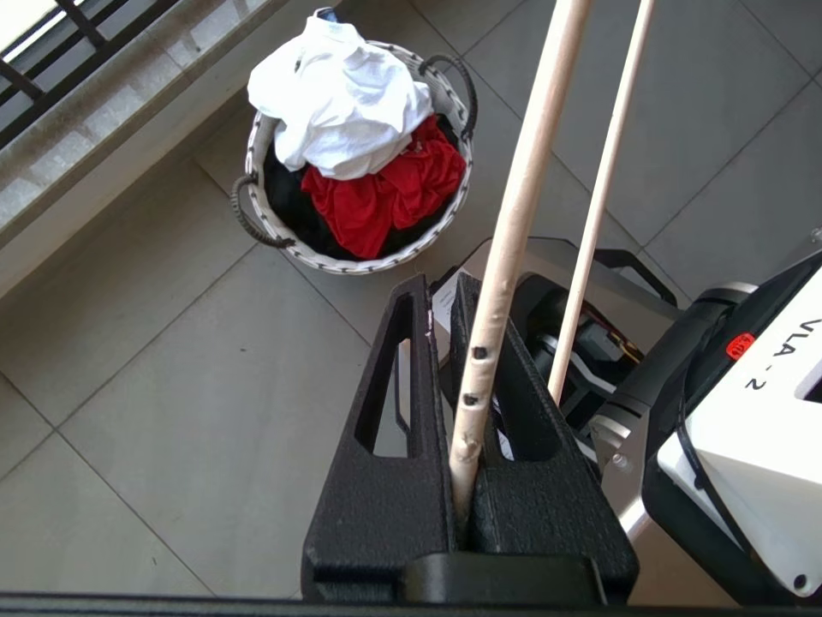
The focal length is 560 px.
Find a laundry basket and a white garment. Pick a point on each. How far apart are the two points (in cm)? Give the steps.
Laundry basket: at (277, 236), depth ≈ 88.5 cm
White garment: at (331, 84), depth ≈ 79.6 cm
Gap in the image plane ≈ 22.5 cm
Depth gap = 88.5 - 79.6 = 8.9 cm
Straight-line distance = sqrt(gap in the image plane^2 + depth gap^2) = sqrt(22.5^2 + 8.9^2) = 24.2 cm
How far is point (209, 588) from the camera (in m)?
1.181
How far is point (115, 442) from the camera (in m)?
1.170
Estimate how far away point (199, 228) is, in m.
1.190
